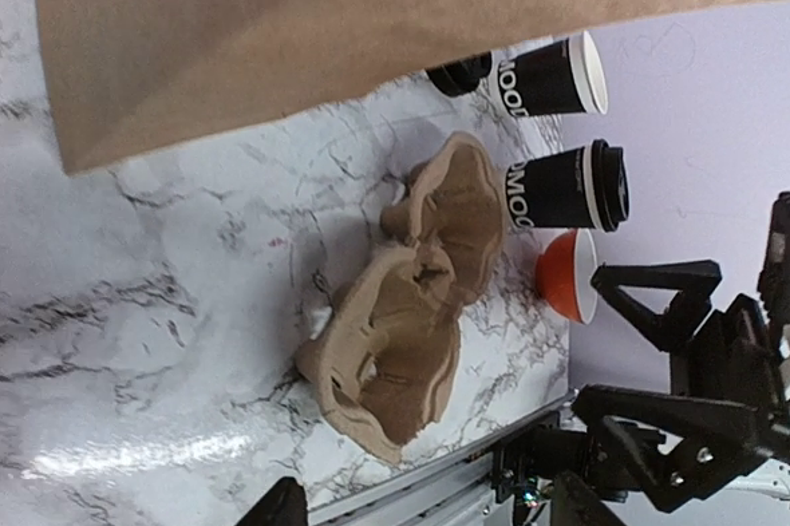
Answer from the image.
Is the black lid at pixel <609, 173> within the 80 centimeters mark from the gripper's fingertips when measured in a straight line? yes
to bring the brown paper bag at pixel <178, 36> to the black lid at pixel <609, 173>, closer to camera or farther from camera? farther
Which horizontal direction does the black lid at pixel <609, 173> take toward the brown paper bag at pixel <178, 36> in this image, right or left? left
